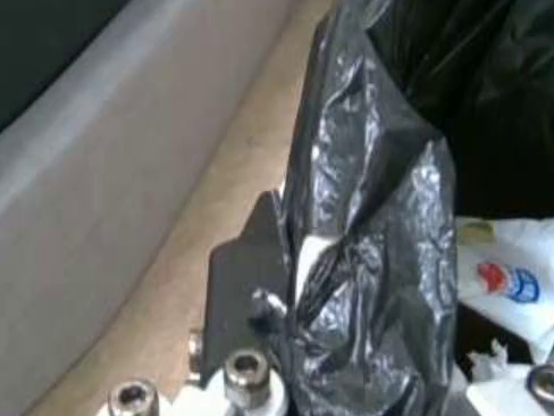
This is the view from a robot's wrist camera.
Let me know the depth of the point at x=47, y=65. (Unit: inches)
That's 15.3 in.
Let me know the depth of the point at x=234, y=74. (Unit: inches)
That's 24.3 in.
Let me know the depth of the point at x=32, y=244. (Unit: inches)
That's 14.9 in.
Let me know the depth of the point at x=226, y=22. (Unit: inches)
That's 22.2 in.
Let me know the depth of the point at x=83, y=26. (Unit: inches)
That's 16.1 in.
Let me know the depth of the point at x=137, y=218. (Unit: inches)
That's 19.2 in.
